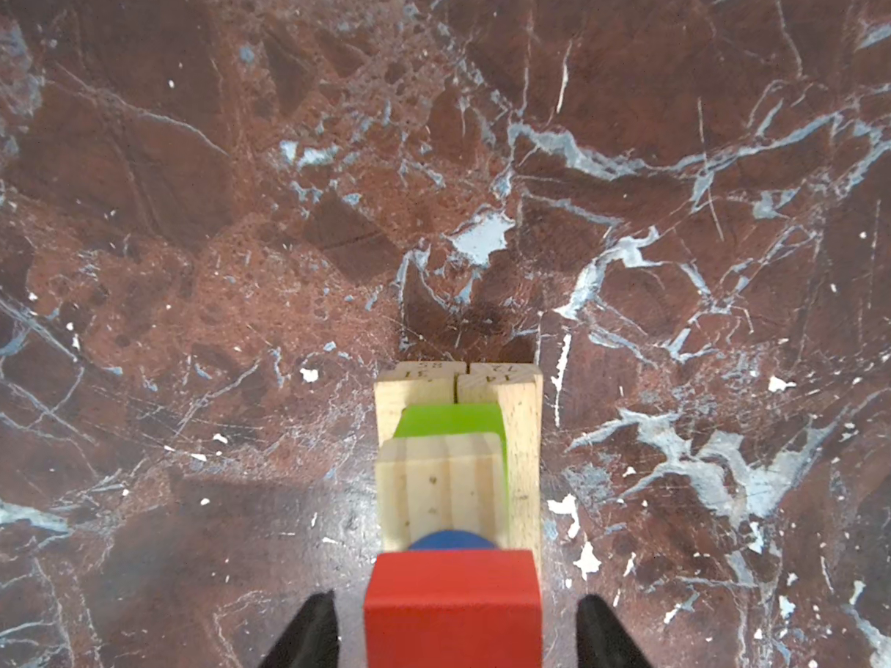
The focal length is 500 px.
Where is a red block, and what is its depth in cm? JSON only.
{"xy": [452, 611], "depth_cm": 8.3}
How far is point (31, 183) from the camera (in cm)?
17.0
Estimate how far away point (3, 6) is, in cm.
16.0
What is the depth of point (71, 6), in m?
0.16
